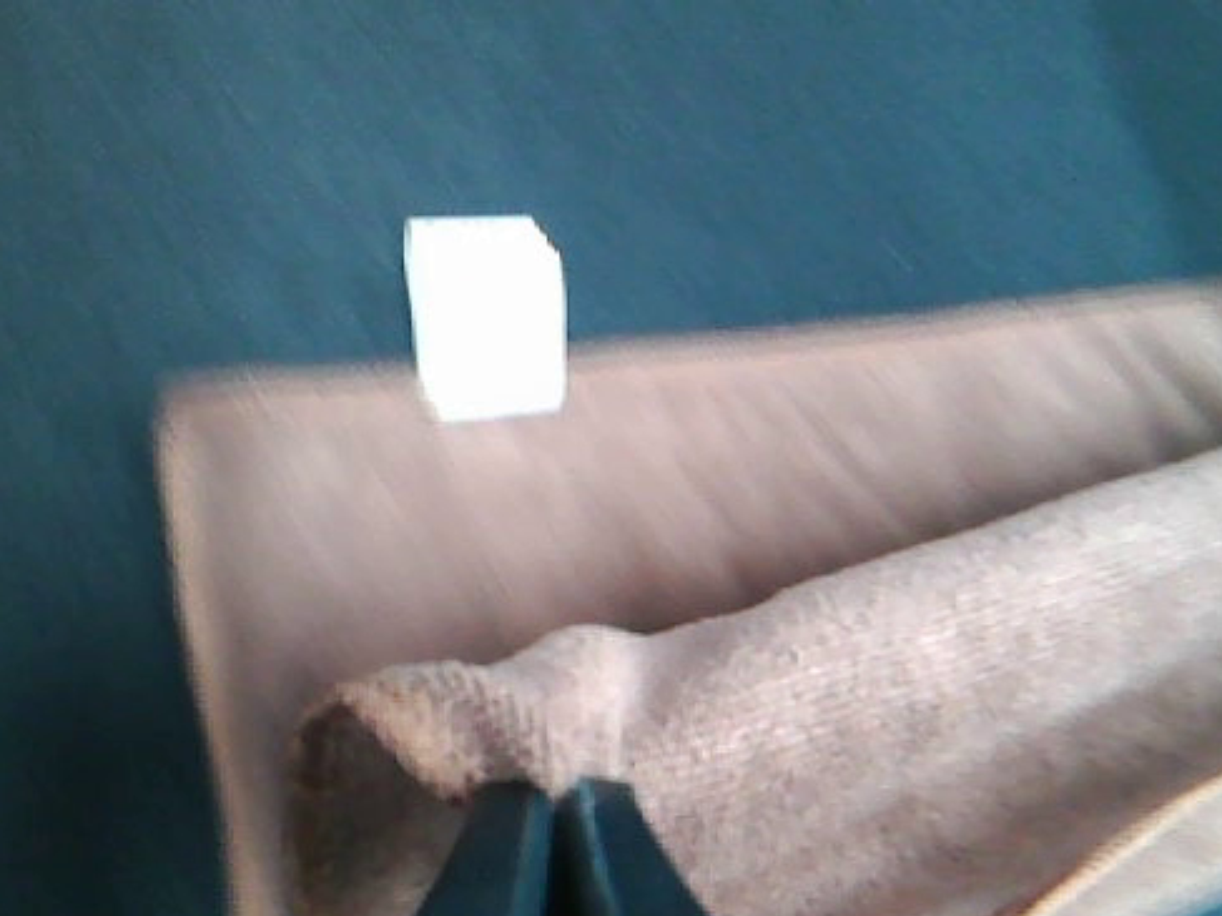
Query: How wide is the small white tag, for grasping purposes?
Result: Best guess: 3.4 centimetres.
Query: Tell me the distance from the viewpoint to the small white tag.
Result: Roughly 25.9 centimetres from the viewpoint.
